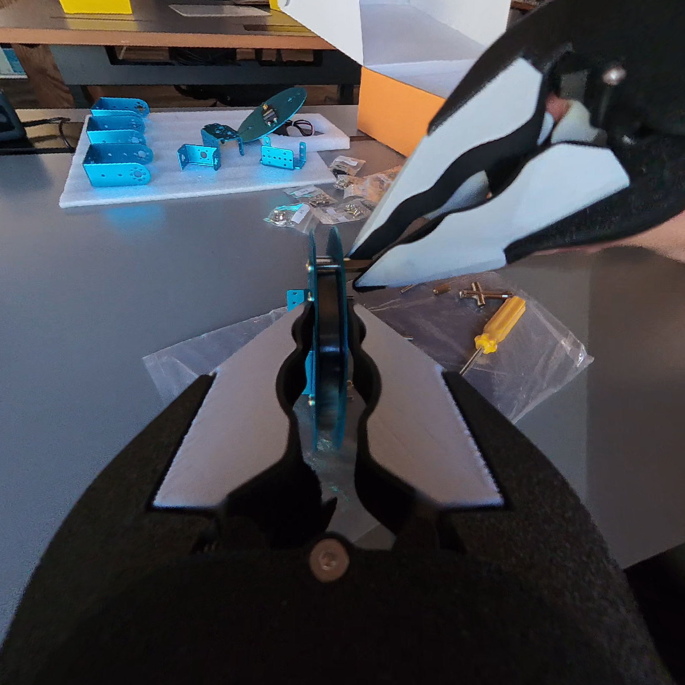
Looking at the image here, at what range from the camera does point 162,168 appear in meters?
0.428

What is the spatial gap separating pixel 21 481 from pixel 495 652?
0.248 m

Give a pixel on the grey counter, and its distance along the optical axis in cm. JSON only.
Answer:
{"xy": [55, 302], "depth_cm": 27.6}

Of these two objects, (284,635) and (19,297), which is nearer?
(284,635)

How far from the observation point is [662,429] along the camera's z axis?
248 mm

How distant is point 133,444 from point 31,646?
33 mm

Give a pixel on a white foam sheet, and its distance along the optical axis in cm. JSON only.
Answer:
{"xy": [198, 186], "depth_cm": 40.6}

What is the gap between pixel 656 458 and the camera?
233 millimetres

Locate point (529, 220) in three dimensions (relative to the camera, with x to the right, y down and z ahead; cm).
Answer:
(6.6, -4.3, 12.3)

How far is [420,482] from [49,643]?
0.060m

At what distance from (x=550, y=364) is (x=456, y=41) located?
2.316 feet

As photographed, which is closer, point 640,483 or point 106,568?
point 106,568

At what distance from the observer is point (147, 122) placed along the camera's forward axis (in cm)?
51.8

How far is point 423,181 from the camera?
144mm

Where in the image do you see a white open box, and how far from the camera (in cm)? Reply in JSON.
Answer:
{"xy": [391, 12], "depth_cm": 70.7}

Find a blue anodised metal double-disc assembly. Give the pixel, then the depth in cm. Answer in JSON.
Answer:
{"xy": [326, 351], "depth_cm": 13.7}

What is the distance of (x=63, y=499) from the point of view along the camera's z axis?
18.7 cm

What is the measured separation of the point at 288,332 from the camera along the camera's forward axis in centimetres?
11.1

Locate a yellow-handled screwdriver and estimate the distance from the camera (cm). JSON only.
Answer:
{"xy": [498, 325], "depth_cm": 28.0}

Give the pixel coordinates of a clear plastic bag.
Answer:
[503, 351]

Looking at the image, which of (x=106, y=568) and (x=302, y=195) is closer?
(x=106, y=568)

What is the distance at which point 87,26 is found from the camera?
2.998 ft

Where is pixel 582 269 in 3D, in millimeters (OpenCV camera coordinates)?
(247, -76, 363)
